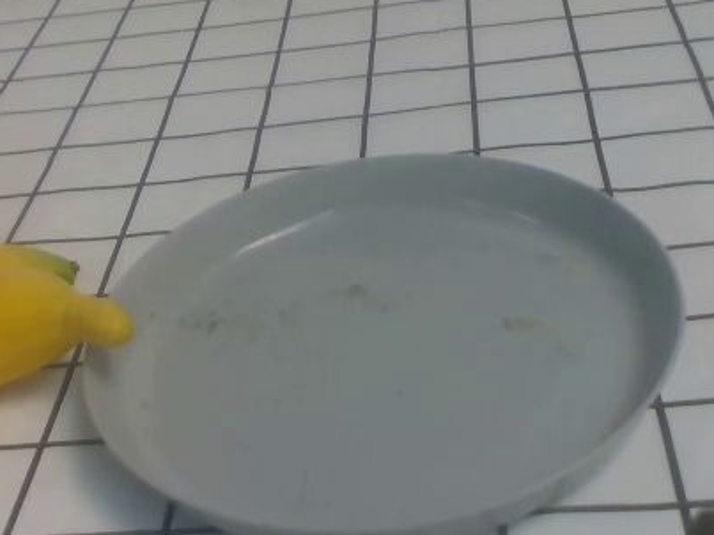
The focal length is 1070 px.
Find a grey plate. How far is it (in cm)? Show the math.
Position in the image: (380, 346)
Endpoints: (86, 405), (682, 305)
Size in the image = √((682 - 86)² + (405 - 305)²) = 604 px
True size ≈ 18.6 cm
Distance from the camera = focal length · true size / size in the image = 1070 · 18.6 / 604 = 33.0 cm
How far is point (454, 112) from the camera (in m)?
0.48
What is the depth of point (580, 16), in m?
0.53
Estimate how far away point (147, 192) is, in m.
0.47
